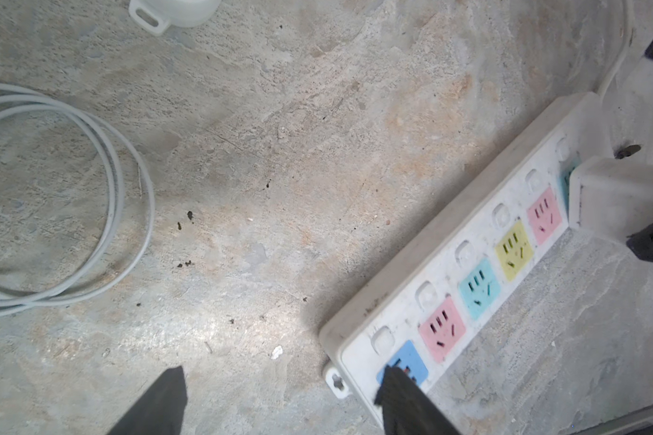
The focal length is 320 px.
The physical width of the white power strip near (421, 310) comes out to 8.7 centimeters.
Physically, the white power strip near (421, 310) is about 32.1 centimeters in length.
